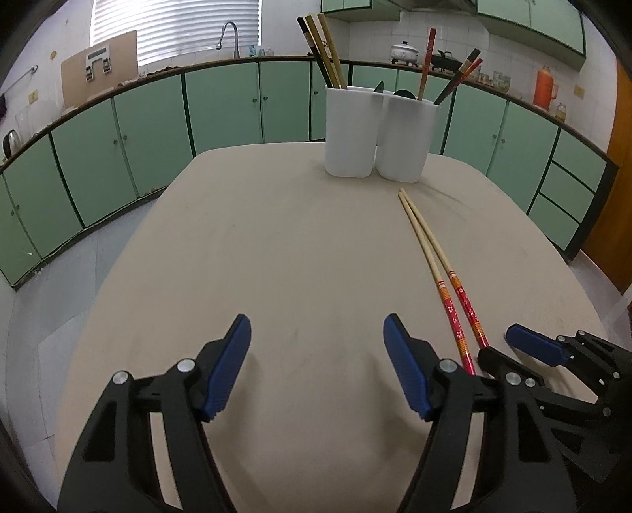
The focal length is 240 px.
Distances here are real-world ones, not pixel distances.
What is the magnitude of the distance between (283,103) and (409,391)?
5.972 feet

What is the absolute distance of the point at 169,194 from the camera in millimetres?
290

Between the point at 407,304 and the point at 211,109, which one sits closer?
the point at 407,304

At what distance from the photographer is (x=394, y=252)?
213 millimetres

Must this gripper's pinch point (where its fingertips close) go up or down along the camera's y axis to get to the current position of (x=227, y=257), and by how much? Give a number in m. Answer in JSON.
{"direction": "up", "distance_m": 0.036}

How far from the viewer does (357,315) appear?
6.47 inches

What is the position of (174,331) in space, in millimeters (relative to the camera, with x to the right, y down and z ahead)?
(-102, 52, 147)

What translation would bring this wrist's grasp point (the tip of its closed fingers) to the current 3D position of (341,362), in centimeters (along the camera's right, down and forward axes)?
(1.5, 2.9, 0.8)

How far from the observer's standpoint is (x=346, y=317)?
0.537ft

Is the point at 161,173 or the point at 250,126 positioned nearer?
the point at 161,173

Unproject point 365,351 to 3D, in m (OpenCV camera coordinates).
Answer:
(0.031, 0.059, 0.144)

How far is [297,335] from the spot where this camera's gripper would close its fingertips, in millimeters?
29

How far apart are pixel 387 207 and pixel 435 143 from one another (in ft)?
5.21

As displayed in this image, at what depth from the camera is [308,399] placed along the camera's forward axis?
121 millimetres

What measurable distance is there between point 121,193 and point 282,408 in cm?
158.9

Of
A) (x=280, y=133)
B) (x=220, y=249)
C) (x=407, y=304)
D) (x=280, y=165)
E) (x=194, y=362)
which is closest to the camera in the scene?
(x=194, y=362)

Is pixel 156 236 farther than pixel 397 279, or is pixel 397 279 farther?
pixel 156 236

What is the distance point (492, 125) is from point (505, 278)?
4.894ft

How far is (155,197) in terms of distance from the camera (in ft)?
4.17

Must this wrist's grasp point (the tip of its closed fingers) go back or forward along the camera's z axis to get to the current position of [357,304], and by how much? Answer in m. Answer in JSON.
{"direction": "forward", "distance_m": 0.041}

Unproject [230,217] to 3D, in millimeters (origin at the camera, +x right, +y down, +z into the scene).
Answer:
(-94, -44, 247)

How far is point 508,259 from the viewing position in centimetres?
21.1

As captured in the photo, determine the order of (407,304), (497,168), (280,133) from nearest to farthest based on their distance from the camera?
(407,304)
(497,168)
(280,133)

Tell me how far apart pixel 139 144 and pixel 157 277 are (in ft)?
4.53

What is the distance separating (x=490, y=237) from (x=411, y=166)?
14.5 cm

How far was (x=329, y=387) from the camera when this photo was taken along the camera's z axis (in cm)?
12.7

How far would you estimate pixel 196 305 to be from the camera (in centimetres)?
16.5
